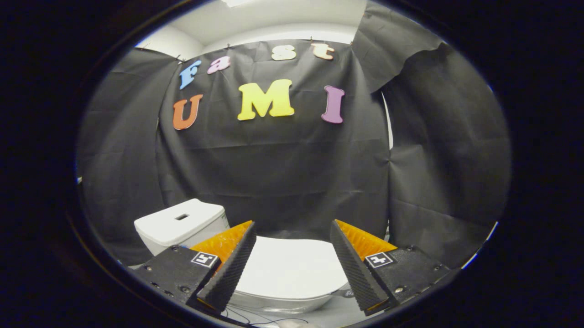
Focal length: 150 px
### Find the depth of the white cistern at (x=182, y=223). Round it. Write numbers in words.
thirty-two centimetres

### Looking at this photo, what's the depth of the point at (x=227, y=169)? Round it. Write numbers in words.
ninety-nine centimetres

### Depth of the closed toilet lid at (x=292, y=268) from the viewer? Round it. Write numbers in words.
thirty-seven centimetres

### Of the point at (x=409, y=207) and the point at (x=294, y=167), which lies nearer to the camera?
the point at (x=409, y=207)

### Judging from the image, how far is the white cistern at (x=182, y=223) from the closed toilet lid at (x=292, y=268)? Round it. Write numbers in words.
thirty-nine centimetres

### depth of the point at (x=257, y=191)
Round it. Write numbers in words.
one hundred three centimetres

